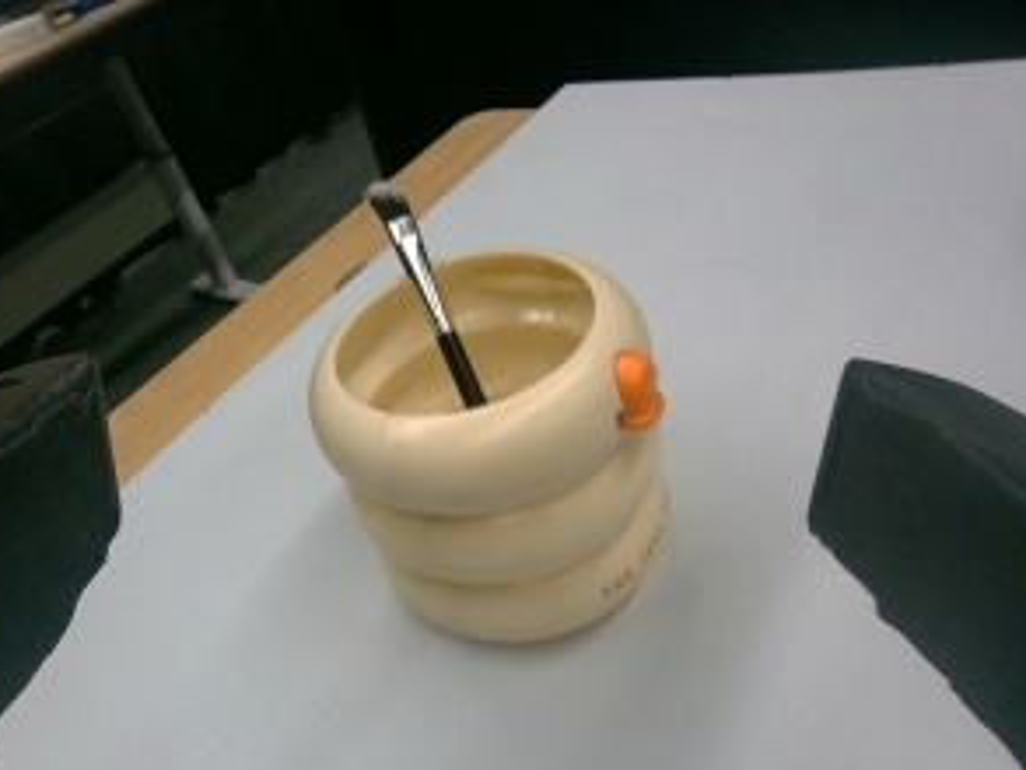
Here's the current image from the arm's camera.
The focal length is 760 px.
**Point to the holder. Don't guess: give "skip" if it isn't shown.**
<491, 460>

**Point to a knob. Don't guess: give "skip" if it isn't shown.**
<639, 390>

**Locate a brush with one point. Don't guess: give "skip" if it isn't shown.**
<428, 295>

